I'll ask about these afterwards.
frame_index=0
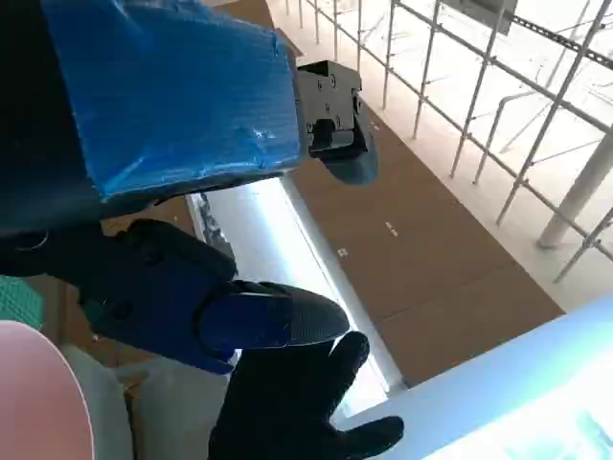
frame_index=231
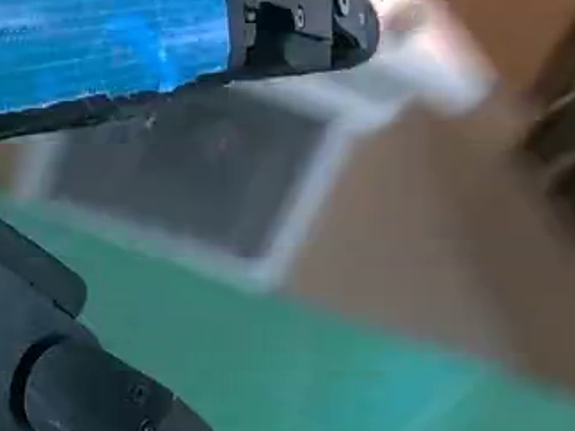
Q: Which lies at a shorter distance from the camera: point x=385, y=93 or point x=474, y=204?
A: point x=385, y=93
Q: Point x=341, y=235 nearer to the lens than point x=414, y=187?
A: yes
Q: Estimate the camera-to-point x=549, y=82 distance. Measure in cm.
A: 311 centimetres
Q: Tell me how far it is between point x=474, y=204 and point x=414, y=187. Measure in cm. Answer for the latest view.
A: 25 centimetres
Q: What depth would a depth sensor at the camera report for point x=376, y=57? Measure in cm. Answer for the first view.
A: 348 centimetres
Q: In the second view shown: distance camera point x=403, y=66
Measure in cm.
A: 104 centimetres
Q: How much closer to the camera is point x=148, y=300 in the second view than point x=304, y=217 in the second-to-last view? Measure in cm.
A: 200 centimetres
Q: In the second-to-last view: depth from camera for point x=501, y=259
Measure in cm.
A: 210 centimetres
